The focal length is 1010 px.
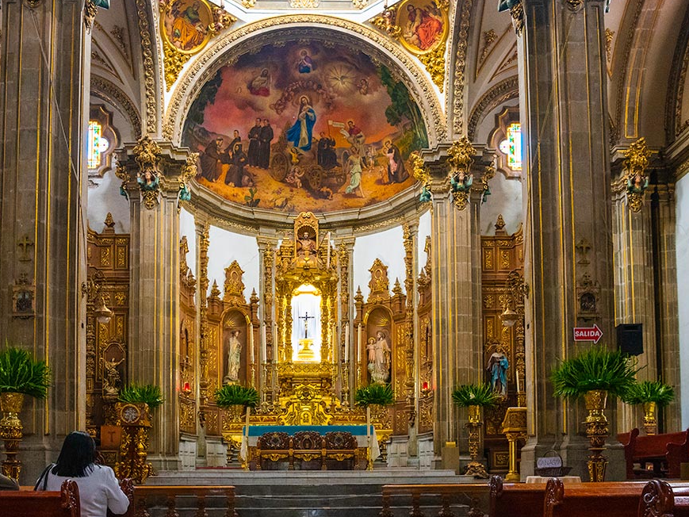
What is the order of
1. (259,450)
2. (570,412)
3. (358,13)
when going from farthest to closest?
(358,13) → (259,450) → (570,412)

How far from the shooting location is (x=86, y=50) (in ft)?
49.2

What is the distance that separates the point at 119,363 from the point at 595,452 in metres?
16.8

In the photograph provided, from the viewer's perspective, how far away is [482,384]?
25520 millimetres

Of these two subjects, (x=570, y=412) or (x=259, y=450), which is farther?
(x=259, y=450)

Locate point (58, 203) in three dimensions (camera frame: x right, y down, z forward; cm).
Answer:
(-402, -77, 1407)

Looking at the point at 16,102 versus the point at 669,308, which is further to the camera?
the point at 669,308

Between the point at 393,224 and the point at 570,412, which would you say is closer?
the point at 570,412

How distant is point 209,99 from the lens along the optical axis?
2896cm

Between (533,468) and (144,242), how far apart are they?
14.5 m

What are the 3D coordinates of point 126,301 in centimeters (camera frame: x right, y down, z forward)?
(-588, 116, 2704)

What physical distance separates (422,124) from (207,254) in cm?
746

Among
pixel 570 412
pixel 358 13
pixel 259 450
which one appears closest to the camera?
pixel 570 412

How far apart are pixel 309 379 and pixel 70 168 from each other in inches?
657

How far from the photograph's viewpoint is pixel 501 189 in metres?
29.4

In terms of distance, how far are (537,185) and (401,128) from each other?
15.2 metres

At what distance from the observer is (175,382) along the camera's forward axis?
1012 inches

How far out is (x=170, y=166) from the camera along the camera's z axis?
25.9 metres

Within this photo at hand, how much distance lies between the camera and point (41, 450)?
42.7 ft

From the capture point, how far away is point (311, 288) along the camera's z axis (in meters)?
30.8

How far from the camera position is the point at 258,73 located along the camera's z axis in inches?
1164

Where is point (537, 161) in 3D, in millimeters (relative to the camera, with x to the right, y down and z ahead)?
(2820, -1415, 14867)

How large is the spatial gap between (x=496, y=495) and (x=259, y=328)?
23.3m
